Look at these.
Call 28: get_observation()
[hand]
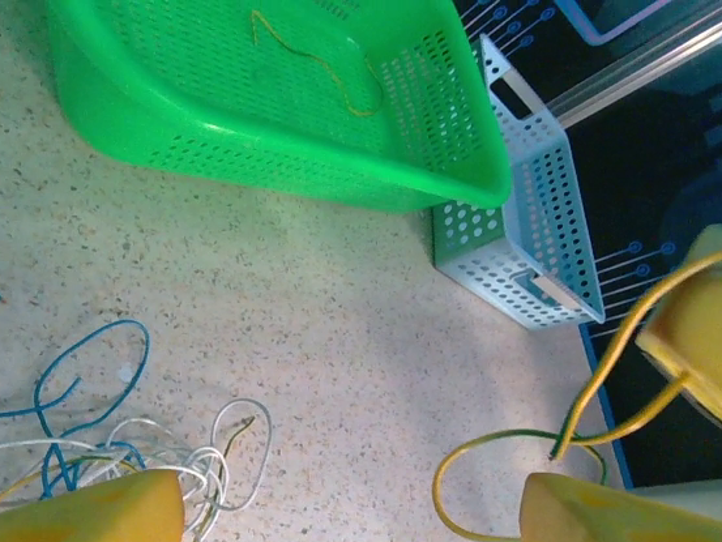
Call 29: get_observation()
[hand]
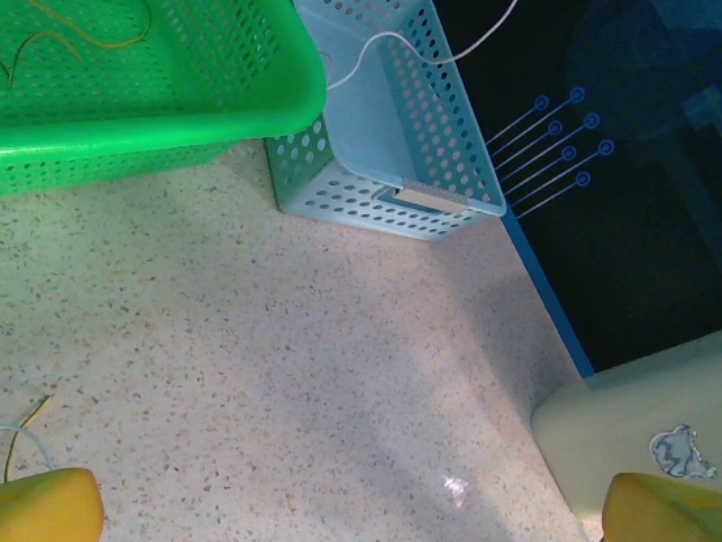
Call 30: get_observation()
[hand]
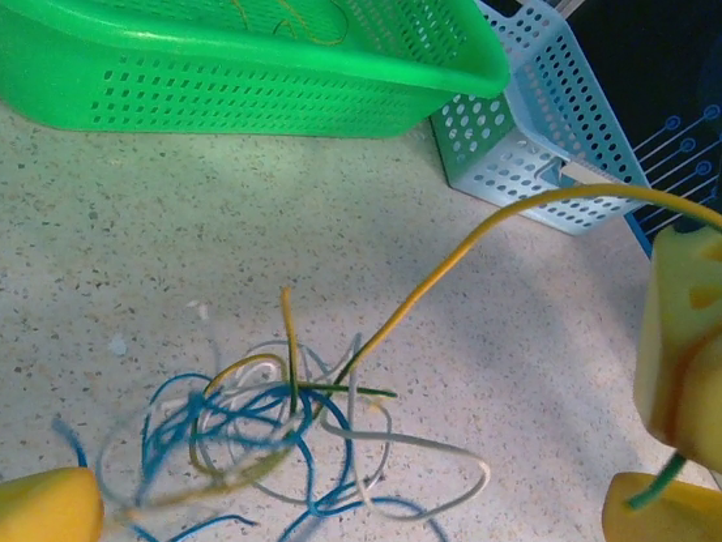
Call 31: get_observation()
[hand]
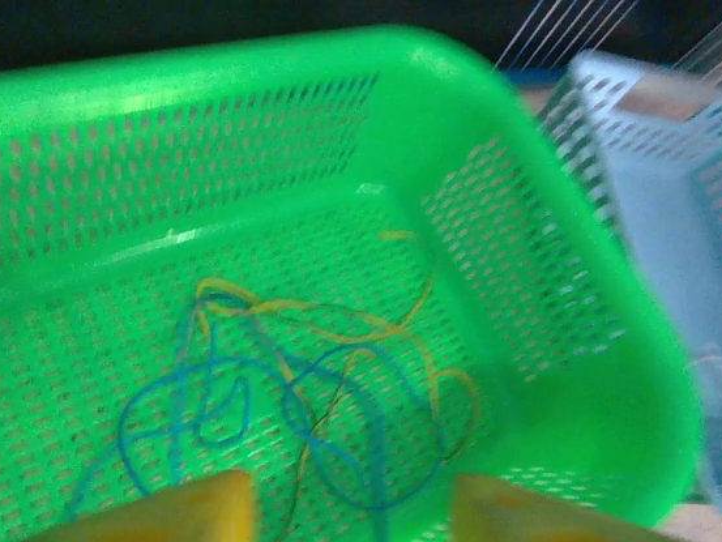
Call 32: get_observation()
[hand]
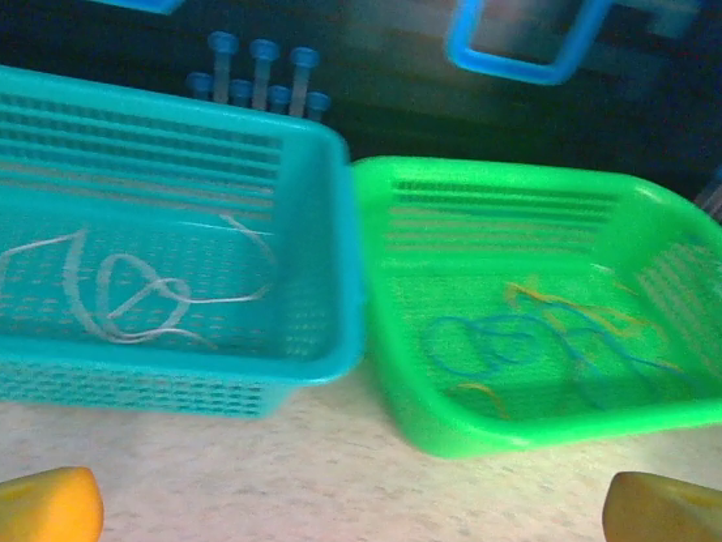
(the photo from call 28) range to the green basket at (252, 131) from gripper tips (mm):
185
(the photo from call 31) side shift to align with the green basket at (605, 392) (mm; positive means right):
+133
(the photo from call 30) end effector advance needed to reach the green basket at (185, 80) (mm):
198
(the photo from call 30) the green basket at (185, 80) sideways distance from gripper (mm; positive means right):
-80
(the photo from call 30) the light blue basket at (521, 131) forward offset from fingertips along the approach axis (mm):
344
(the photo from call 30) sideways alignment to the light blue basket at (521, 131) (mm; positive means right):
+129
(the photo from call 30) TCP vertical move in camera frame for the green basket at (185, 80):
up
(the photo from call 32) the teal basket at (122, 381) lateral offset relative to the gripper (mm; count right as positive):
-127
